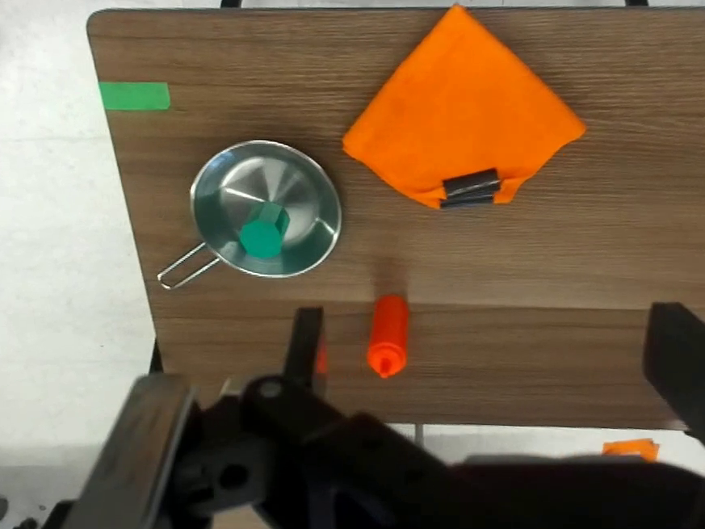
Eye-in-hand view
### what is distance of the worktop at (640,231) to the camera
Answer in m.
0.525 meters.

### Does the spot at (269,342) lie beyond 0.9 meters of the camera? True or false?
False.

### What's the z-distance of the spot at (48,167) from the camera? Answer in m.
1.306 meters.

